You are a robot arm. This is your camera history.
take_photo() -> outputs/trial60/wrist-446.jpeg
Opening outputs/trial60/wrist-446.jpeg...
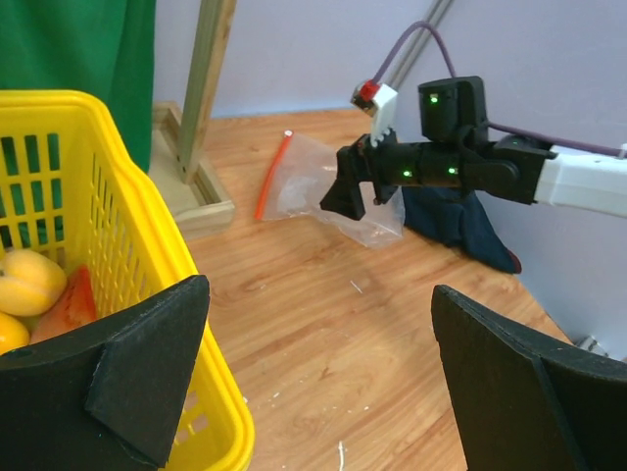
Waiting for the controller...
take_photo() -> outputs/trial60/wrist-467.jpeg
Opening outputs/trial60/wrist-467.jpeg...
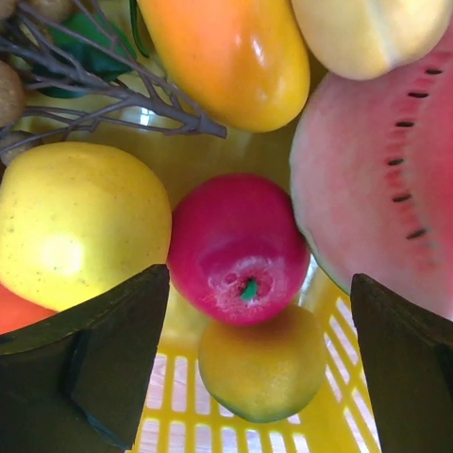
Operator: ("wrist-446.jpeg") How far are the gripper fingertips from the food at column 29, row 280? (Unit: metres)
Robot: Looks like 0.349 metres.
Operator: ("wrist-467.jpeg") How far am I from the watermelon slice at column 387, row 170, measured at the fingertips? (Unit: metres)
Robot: Approximately 0.069 metres.
